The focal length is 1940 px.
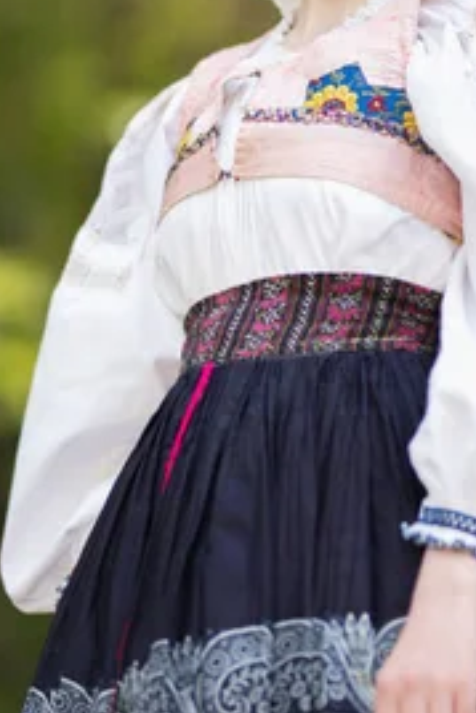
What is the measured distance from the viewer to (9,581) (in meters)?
2.37

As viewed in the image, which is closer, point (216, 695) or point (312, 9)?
point (216, 695)

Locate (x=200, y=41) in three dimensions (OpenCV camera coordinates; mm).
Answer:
(-183, -1543, 9454)

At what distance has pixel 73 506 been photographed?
7.70 feet

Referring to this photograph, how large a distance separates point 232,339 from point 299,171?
197mm

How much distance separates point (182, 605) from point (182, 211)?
463 millimetres

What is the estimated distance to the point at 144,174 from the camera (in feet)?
7.98

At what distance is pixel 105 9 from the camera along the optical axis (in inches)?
397

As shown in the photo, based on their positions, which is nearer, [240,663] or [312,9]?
[240,663]

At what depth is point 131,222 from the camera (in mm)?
2421

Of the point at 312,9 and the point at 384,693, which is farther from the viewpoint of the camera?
the point at 312,9

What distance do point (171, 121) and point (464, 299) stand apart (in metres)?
0.55

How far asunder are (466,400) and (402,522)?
0.52 ft

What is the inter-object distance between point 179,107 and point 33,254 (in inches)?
287

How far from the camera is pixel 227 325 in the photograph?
2.12 metres

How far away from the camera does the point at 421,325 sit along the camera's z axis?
81.7 inches

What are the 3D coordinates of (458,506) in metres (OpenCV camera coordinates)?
(0.21, 0.14, 1.87)

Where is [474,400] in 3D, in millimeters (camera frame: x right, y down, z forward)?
(228, 42, 1863)

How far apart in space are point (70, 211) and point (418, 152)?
7793 millimetres

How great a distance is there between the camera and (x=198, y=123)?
2244 millimetres

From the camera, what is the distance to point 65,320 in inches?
93.3
